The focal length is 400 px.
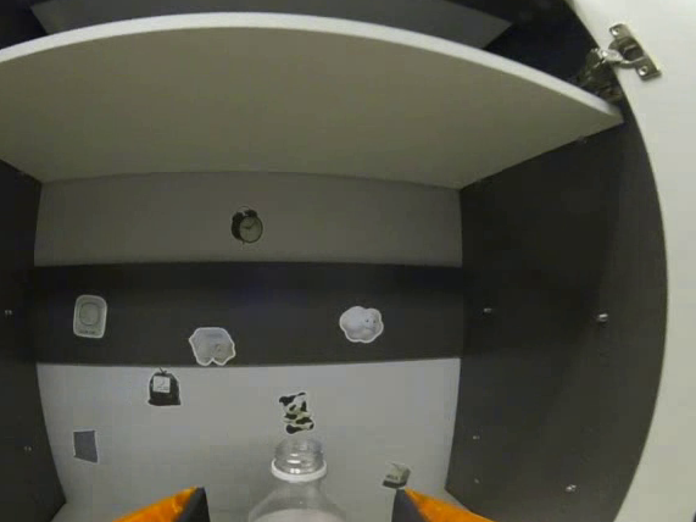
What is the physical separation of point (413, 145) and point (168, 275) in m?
0.267

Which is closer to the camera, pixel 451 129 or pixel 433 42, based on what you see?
pixel 433 42

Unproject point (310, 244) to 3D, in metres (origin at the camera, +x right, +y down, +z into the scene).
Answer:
(-0.037, -0.019, 0.390)

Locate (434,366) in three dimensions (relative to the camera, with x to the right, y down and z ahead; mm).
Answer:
(96, 126, 400)

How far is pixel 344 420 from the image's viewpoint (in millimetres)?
372

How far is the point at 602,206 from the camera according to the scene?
0.787 ft

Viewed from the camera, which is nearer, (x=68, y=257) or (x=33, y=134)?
(x=33, y=134)

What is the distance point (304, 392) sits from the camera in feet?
1.205

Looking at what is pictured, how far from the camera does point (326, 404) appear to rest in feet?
1.214

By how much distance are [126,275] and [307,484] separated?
29.5 centimetres

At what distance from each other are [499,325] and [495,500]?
7.72 inches

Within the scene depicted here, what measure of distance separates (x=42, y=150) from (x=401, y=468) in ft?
1.711

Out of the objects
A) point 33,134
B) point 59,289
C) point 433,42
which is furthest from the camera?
point 59,289

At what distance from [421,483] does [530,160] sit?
0.408 meters

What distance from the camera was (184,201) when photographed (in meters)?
0.368

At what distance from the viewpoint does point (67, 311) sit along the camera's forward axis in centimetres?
32.5

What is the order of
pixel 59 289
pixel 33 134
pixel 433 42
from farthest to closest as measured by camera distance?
pixel 59 289 → pixel 33 134 → pixel 433 42

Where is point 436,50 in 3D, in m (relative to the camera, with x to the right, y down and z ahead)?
(0.052, -0.137, 0.187)

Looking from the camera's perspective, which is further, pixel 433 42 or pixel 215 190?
pixel 215 190

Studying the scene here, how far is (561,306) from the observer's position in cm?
27.5

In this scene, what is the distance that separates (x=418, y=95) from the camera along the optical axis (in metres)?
0.240

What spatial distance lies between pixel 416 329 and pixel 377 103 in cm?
25.9

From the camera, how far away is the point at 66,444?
11.77 inches
